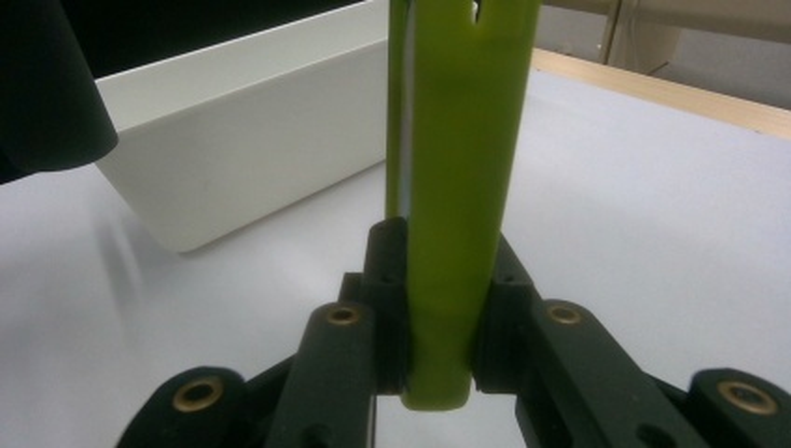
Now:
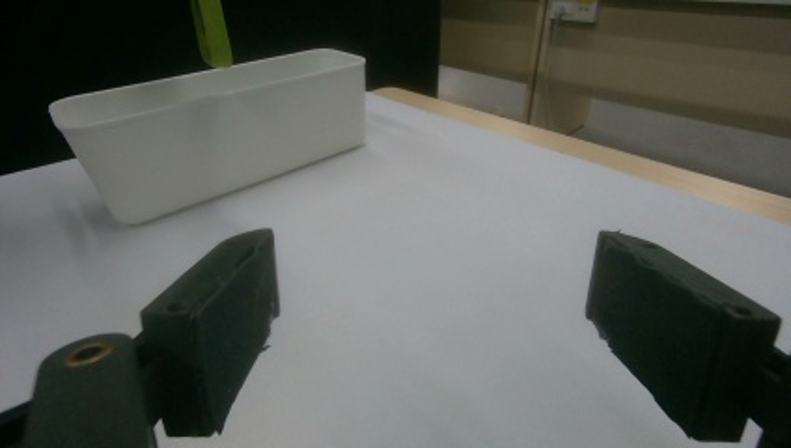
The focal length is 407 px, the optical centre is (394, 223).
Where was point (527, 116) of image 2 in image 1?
[604, 55]
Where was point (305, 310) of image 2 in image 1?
[442, 423]
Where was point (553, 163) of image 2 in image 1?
[750, 149]
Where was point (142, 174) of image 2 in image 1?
[191, 191]
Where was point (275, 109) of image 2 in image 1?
[359, 86]
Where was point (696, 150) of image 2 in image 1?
out of view
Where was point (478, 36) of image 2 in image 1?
out of view
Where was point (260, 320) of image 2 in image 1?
on the gripper
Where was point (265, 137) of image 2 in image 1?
[347, 125]
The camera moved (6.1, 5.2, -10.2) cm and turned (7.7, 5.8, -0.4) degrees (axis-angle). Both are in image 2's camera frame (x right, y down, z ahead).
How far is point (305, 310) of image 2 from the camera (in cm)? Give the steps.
Same point in image 1: (442, 423)
Lens distortion: small
Without the rotation = (442, 423) rotated by (-7.7, -5.8, 0.4) degrees = (401, 495)
Parallax in y = 495 - 310 = 185 px
Pixels from centre = 495 - 223 = 272 px
Depth = (focal length × move down - pixels from centre × move ahead) / parallax = (407 × 5.2 - 272 × (-10.2)) / 185 = (2116.4 - (-2774.4)) / 185 = 4890.8 / 185 = 26.4 cm
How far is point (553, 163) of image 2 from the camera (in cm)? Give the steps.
Same point in image 1: (750, 149)
Lens distortion: small
Without the rotation = (750, 149) rotated by (-7.7, -5.8, 0.4) degrees = (679, 210)
Parallax in x = 679 - 553 = 126 px
Pixels from centre = 679 - 394 = 285 px
Depth = (focal length × move right - pixels from centre × move ahead) / parallax = (407 × 6.1 - 285 × (-10.2)) / 126 = (2482.7 - (-2907)) / 126 = 5389.7 / 126 = 42.8 cm
